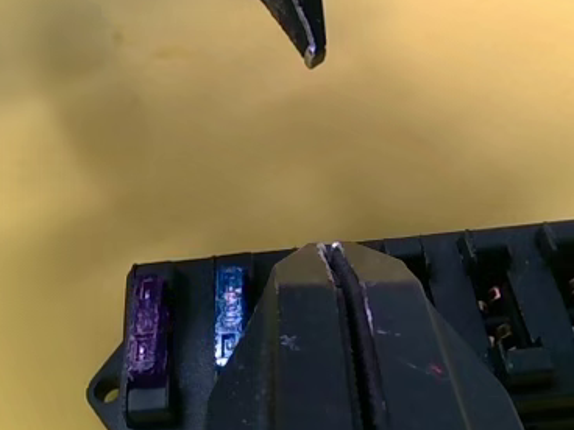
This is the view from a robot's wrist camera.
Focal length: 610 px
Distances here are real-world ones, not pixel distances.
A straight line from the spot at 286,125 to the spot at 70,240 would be 6 cm long.
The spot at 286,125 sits 17 cm from the camera.
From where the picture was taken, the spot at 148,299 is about 11 cm away.
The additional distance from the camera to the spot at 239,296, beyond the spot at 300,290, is 3 cm.
